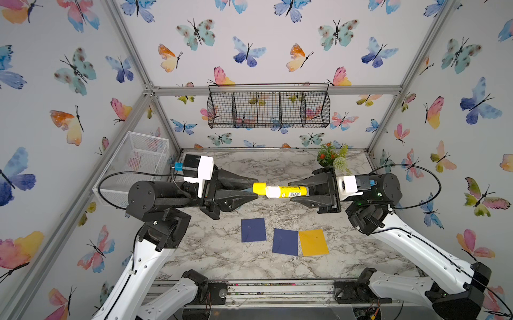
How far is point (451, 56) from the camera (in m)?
0.72
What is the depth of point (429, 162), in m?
0.81
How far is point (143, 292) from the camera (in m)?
0.40
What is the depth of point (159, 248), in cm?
39.9
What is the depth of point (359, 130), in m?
1.17
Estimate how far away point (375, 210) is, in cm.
45.2
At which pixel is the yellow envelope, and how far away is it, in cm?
(313, 242), 87.4 cm
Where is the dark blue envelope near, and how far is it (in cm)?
(285, 242), 88.4 cm
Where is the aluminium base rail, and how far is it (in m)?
(236, 294), 0.761 m
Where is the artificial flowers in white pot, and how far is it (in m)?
(328, 155), 0.990 m
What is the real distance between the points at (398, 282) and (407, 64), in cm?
88.2
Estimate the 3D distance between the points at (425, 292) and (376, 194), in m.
0.29
